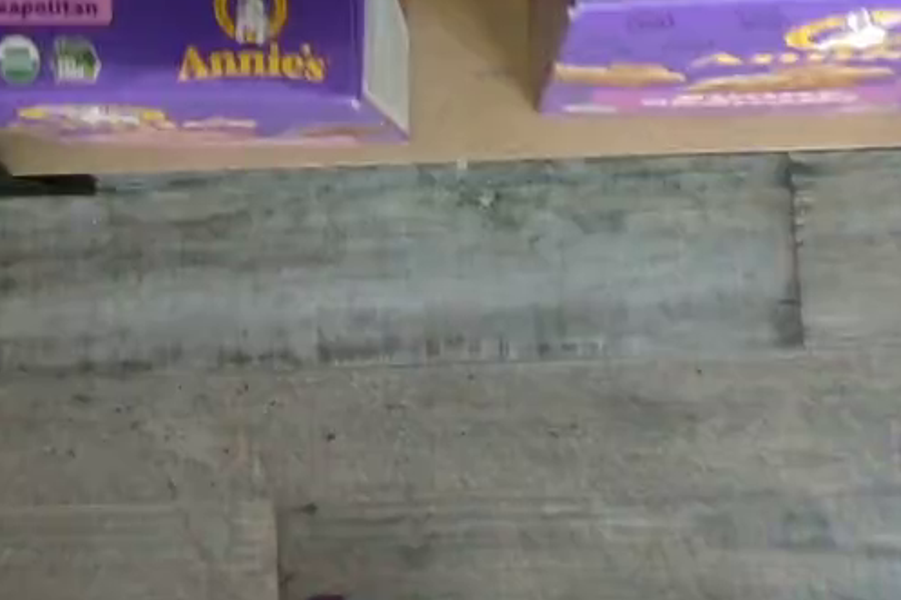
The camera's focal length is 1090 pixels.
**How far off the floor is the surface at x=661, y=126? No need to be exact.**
It's 7 centimeters up.

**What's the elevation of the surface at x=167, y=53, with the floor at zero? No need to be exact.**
It's 27 centimeters up.

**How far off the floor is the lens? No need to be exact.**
It's 50 centimeters up.

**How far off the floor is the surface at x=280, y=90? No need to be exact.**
It's 27 centimeters up.

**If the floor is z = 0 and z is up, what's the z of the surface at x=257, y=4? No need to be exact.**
It's 27 centimeters up.

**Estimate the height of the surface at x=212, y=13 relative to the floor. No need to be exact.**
It's 27 centimeters up.

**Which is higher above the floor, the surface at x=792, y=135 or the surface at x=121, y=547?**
It's the surface at x=792, y=135.

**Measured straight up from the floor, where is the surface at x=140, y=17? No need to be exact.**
Its height is 27 centimeters.

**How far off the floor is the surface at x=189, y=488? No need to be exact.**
Its height is 0 centimeters.

